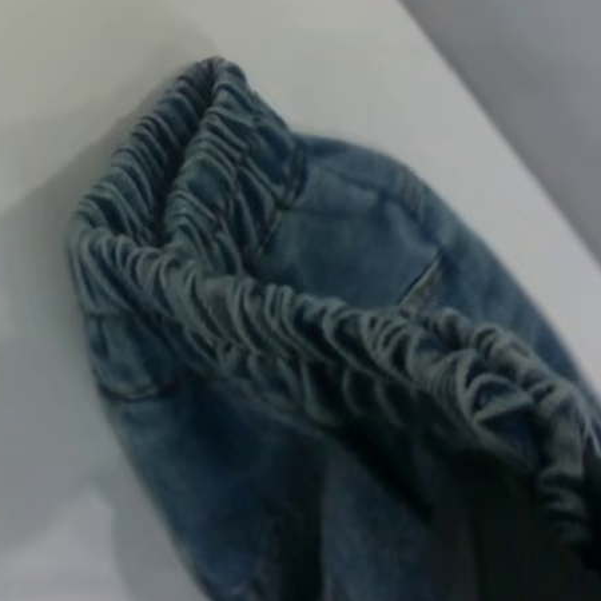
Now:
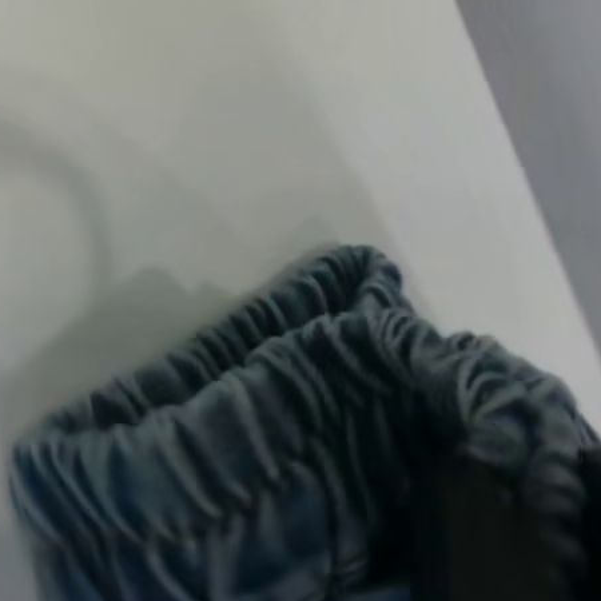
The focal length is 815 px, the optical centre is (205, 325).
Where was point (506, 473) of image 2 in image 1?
on the gripper
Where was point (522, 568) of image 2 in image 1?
on the gripper
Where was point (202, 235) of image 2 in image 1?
[46, 114]
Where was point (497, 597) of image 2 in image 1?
on the gripper
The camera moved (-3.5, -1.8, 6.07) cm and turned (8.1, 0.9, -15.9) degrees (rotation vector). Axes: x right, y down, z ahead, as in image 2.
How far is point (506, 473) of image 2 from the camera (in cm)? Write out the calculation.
In image 1: it moves with the camera, so can't triangulate
Depth by eye ≈ 11.5 cm
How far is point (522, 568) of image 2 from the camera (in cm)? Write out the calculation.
In image 1: it moves with the camera, so can't triangulate
Depth by eye ≈ 9.4 cm
